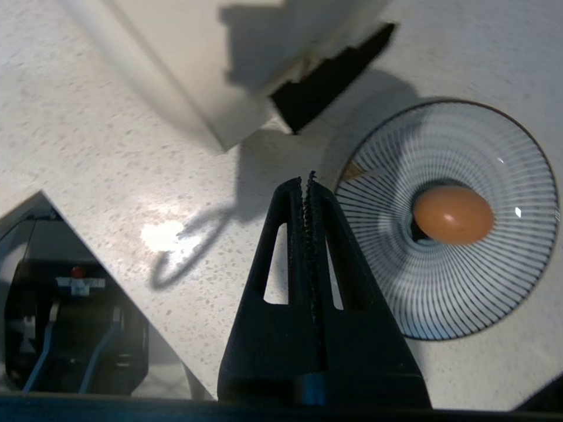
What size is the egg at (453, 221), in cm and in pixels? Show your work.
Actual size ≈ 4.1 cm
Endpoints: (453, 186), (453, 244)
Size in pixels = 244 - 186 = 58 px
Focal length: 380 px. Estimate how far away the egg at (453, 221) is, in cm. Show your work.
Distance from the camera = focal length × actual size / size in pixels = 380 × 4.1 / 58 = 26.9 cm
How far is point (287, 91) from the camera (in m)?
0.138
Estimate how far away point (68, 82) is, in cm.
27.0
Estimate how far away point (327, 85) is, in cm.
13.9
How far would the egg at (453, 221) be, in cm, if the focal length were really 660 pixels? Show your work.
Distance from the camera = focal length × actual size / size in pixels = 660 × 4.1 / 58 = 46.7 cm
